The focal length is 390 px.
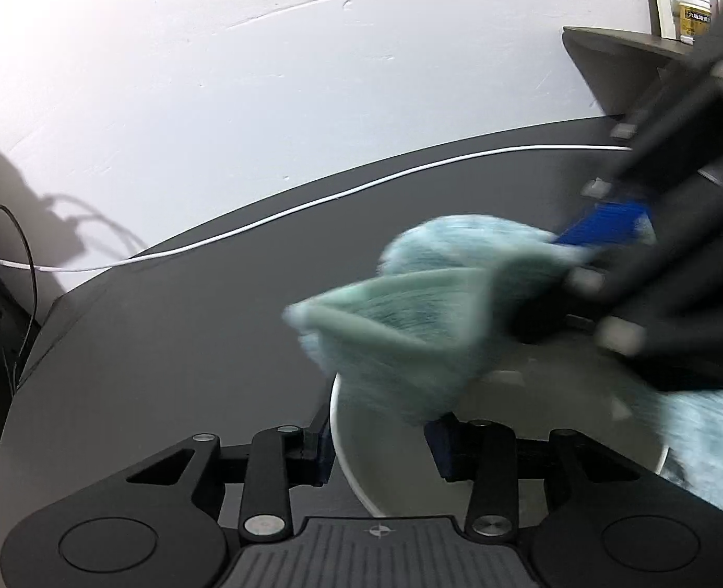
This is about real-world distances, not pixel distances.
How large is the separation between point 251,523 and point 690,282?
10.9 cm

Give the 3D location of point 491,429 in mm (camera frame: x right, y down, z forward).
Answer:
(35, 37, 97)

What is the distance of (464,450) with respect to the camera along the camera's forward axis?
0.094 metres

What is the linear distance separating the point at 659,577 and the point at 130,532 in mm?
86

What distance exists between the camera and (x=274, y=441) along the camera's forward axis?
9.6 cm

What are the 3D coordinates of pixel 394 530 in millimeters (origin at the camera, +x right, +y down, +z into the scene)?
(5, 40, 57)

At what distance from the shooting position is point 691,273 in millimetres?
69

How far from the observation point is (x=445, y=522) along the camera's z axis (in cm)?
5.9

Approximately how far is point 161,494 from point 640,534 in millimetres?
89

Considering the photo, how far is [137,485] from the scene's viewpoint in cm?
6.5

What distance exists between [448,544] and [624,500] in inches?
1.41

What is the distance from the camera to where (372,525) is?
0.060 meters

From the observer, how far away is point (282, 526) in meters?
0.059

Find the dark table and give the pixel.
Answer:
[167, 328]

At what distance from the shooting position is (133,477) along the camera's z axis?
0.072 meters
